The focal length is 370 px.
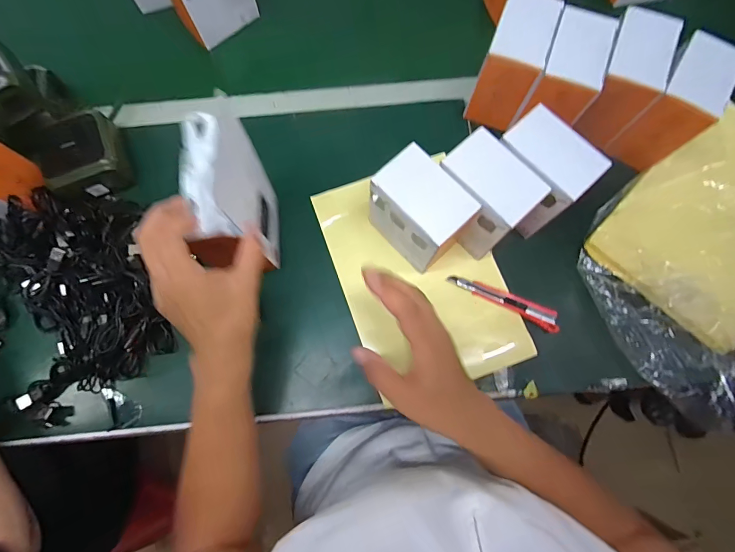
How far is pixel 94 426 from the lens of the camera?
16.57 inches

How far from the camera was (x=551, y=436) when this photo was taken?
1083 mm

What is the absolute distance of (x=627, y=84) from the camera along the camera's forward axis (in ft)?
1.363

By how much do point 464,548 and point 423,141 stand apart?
19.08 inches

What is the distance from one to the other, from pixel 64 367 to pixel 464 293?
472mm

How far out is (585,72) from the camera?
0.406 metres

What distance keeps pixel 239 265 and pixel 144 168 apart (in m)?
0.299

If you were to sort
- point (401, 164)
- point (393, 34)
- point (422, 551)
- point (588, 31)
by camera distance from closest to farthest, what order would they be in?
point (422, 551) < point (401, 164) < point (588, 31) < point (393, 34)

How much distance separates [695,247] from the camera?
0.470 meters

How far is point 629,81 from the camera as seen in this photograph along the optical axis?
410mm

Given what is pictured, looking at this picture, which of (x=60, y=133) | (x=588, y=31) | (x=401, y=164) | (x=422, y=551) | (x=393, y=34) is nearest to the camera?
(x=422, y=551)

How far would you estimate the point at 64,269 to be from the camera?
441 mm

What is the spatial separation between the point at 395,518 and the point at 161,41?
32.96 inches

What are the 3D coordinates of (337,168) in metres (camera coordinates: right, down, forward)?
(-0.045, -0.164, 0.569)

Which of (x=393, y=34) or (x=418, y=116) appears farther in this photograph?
(x=393, y=34)

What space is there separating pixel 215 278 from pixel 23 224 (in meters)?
0.298

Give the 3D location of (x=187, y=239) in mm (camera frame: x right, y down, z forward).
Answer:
(-147, -30, 305)

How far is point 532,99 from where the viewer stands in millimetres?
440

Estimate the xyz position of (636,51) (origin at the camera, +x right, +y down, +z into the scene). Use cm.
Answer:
(29.4, -24.5, 40.8)

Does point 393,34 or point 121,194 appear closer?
point 121,194

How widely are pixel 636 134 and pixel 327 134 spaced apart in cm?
39.9

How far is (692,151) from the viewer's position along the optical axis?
0.460 metres

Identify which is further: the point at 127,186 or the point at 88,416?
the point at 127,186
